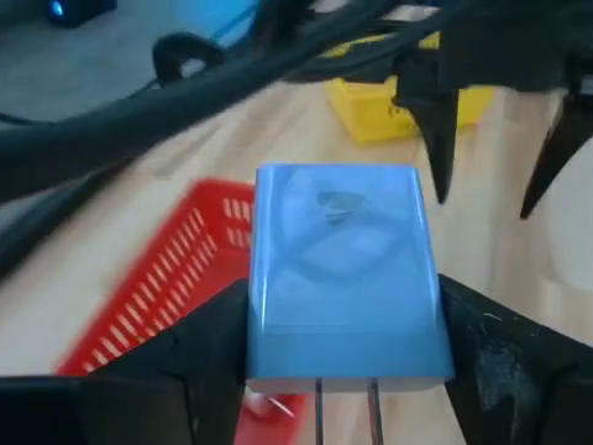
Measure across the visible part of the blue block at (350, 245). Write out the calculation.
Real span ≈ 5.6 cm
Edges: (350, 165), (350, 389)
Span in the image = 389 - 165 = 224 px
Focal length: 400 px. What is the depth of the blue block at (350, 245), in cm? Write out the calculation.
Depth = focal length × real span / span in the image = 400 × 5.6 / 224 = 10.0 cm
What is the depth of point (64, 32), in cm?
287.7
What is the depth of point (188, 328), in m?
0.074
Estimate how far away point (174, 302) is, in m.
0.253
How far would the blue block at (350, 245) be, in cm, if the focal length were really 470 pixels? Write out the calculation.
Depth = focal length × real span / span in the image = 470 × 5.6 / 224 = 11.8 cm
